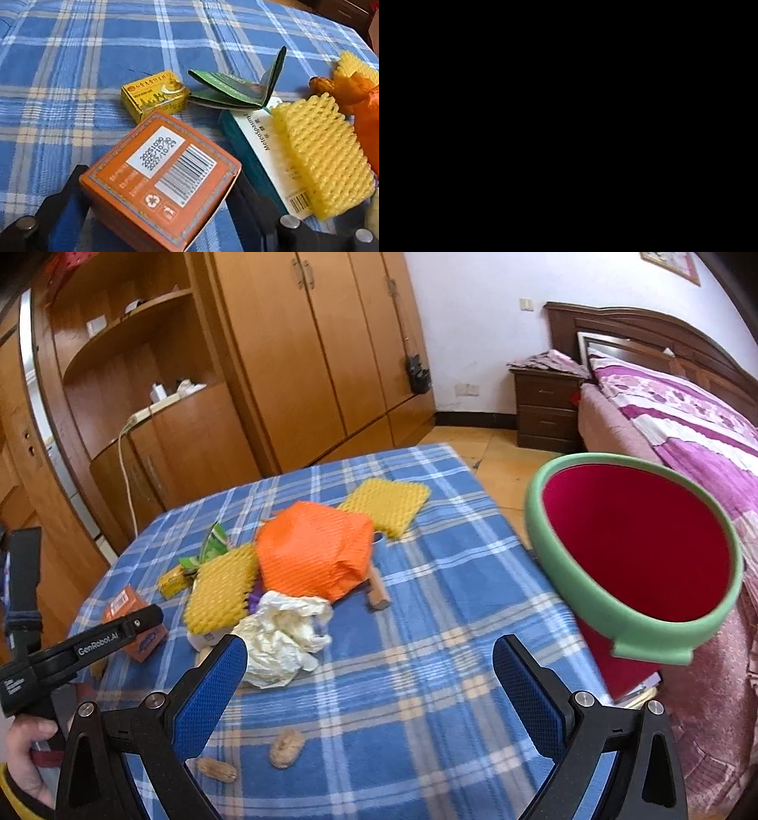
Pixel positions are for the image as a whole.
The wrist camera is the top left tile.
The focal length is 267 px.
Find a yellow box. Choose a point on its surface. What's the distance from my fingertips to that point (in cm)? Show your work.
Where the fingertips would meet: at (159, 171), depth ≈ 13.1 cm
Yellow box: at (155, 97), depth ≈ 17.3 cm
Forward = object depth - fingertip depth = 17.3 - 13.1 = 4.2 cm
Right of the fingertips ≈ -0.3 cm
Down from the fingertips ≈ -3.8 cm
Straight-line distance = √(forward² + right² + down²) = √(4.2² + (-0.3)² + (-3.8)²) = 5.7 cm
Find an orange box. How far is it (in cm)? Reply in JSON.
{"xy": [161, 190], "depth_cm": 8.6}
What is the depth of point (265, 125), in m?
0.163
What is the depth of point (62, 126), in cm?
16.6
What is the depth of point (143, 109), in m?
0.165
